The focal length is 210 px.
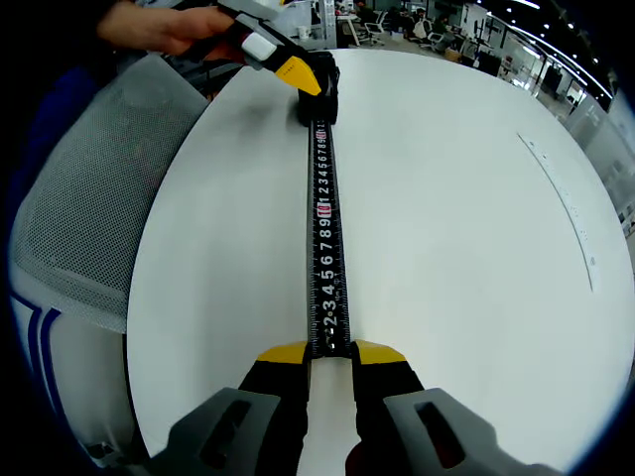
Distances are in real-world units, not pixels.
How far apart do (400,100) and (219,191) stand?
0.281 metres

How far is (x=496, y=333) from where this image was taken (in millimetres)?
116

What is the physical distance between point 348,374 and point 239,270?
11.2 cm

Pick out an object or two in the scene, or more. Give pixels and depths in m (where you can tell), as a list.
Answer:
- case (323, 82): 0.175 m
- mesh chair (90, 198)
- blade (326, 239): 0.141 m

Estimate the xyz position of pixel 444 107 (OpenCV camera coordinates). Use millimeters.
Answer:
(191, -218, 243)

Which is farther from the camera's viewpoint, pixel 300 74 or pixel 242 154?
pixel 242 154

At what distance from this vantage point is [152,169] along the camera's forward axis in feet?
0.735

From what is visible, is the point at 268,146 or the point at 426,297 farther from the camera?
the point at 268,146

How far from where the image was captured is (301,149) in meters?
0.208

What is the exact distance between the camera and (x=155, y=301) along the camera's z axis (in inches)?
5.88

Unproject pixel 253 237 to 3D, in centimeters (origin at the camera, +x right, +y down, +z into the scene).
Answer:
(-5.9, -0.6, 16.8)

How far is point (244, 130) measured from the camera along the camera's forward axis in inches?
9.40

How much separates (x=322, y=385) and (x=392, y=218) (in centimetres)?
13.7

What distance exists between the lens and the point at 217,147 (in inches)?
9.06

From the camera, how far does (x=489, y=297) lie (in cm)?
13.0

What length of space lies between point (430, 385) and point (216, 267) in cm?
18.9

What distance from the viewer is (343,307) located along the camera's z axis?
0.394 ft

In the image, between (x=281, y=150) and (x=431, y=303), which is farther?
(x=281, y=150)
